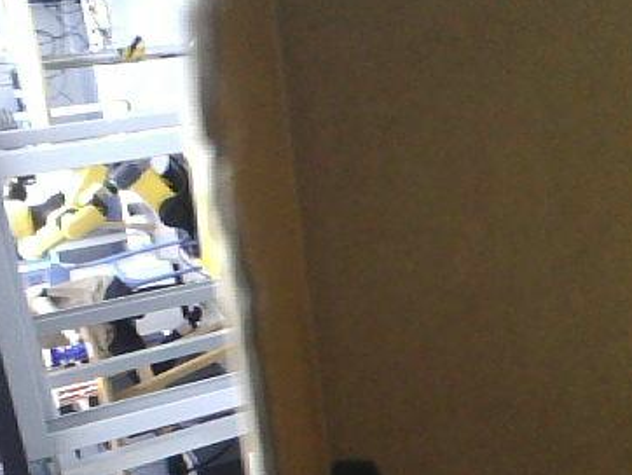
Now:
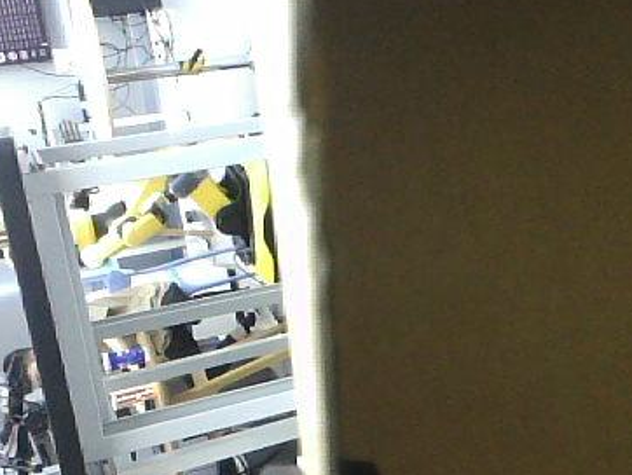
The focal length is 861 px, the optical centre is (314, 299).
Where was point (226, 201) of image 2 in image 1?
[169, 193]
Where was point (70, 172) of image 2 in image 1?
[5, 159]
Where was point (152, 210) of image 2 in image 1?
[93, 202]
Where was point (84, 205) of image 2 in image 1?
[21, 196]
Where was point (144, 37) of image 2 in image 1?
[79, 24]
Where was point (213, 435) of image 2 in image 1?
[161, 431]
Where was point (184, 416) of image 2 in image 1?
[130, 412]
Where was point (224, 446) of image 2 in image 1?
[172, 442]
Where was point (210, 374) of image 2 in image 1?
[156, 369]
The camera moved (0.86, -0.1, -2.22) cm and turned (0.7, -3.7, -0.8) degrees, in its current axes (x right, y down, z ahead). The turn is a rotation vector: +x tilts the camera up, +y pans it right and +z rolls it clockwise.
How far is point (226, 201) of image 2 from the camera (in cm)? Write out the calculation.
In image 1: (169, 193)
Lens distortion: small
With the camera's turn undone = (169, 193) rotated by (-0.7, 3.7, 0.8) degrees = (227, 203)
Shift in y = 203 − 201 = 2 px, too small to triangulate
Estimated depth ≈ 315.0 cm
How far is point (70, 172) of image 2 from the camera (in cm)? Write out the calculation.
In image 1: (5, 159)
Lens distortion: small
With the camera's turn undone = (5, 159) rotated by (-0.7, 3.7, 0.8) degrees = (69, 169)
Shift in y = 169 − 172 = -3 px, too small to triangulate
Estimated depth ≈ 155.4 cm
